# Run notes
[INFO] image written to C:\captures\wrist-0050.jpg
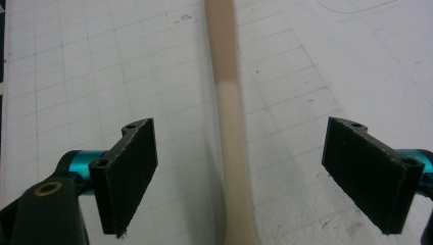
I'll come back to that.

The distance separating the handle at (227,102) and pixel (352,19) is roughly 12.4 centimetres.
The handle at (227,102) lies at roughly 15.7 centimetres from the camera.
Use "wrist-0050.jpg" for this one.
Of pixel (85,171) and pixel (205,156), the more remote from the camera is pixel (205,156).
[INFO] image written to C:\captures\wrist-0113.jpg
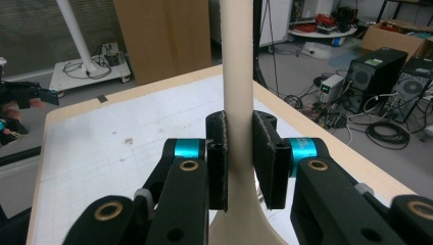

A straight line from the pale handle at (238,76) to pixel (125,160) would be 41.0 centimetres long.
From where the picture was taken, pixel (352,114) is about 152.9 centimetres away.
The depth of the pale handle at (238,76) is 9.6 centimetres.
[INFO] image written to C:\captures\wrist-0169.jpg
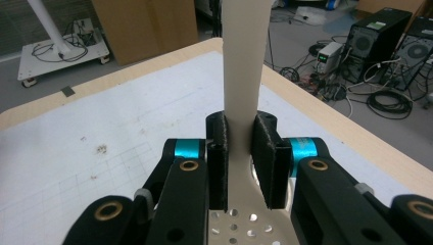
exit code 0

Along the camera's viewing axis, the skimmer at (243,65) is 8.8 centimetres out.
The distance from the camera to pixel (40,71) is 174.4 centimetres.
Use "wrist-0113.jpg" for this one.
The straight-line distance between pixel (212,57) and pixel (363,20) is 182.1 centimetres.
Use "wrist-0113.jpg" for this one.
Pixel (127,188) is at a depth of 39.0 centimetres.
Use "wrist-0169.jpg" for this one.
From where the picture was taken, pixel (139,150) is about 37.2 centimetres away.
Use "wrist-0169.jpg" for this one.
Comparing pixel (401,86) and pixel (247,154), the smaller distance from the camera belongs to pixel (247,154).
